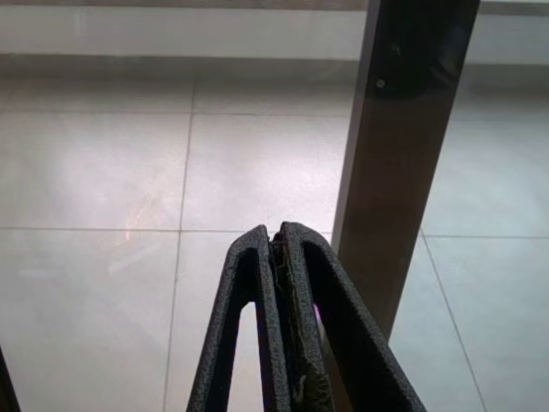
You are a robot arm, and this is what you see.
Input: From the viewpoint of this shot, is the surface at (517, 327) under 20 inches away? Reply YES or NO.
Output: NO.
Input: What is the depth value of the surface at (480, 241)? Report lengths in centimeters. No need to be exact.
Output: Approx. 71 centimeters.
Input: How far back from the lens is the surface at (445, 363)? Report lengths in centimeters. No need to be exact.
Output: Approx. 84 centimeters.
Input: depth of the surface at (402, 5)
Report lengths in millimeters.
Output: Approx. 541 millimeters.
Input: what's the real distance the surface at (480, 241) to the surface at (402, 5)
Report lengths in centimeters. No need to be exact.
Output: Approx. 28 centimeters.
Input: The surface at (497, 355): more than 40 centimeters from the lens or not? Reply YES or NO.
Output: YES.
